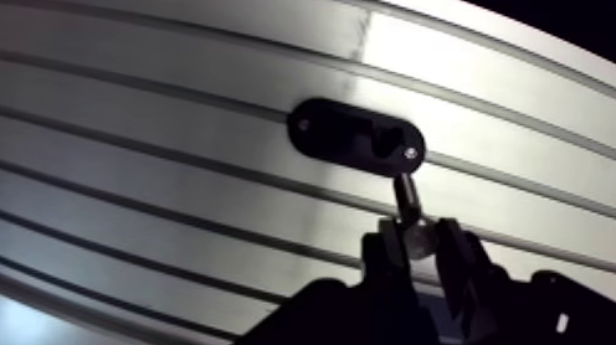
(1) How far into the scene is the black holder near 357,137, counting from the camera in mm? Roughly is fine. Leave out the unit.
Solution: 344
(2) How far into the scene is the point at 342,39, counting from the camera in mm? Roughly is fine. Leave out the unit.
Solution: 341
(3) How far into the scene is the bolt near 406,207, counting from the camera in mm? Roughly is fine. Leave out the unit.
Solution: 190
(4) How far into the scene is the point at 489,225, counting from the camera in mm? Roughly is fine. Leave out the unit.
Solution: 368
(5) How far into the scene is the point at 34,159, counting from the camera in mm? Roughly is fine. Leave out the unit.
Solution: 372
